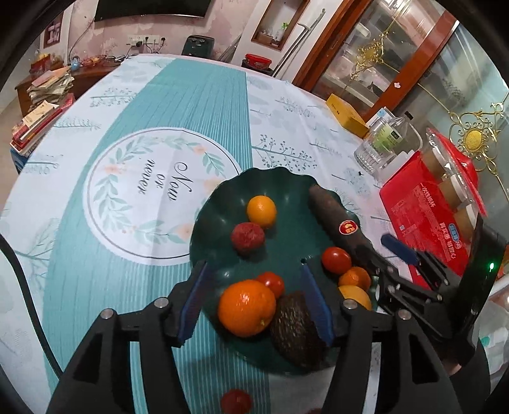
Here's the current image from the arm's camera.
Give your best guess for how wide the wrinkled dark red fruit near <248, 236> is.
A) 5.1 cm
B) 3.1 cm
B
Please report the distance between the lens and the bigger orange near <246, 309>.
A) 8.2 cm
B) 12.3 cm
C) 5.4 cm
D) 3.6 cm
B
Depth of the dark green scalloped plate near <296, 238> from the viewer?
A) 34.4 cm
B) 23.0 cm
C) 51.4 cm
B
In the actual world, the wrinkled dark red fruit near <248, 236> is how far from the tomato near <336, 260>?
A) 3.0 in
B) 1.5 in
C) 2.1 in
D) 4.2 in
D
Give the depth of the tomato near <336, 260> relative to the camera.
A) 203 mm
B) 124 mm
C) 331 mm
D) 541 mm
A
